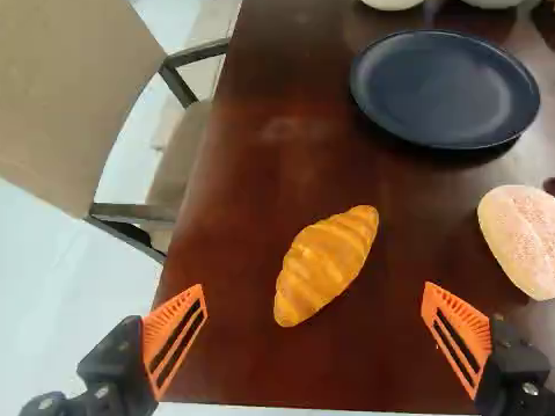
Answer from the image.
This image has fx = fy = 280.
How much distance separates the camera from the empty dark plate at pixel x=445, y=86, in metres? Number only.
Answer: 0.398
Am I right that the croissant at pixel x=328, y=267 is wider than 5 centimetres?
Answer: yes
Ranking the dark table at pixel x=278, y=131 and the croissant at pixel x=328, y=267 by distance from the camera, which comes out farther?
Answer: dark table
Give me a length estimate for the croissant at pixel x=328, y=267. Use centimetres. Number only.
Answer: 13.4
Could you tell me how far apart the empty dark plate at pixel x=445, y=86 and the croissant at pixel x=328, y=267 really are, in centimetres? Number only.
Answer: 34.2
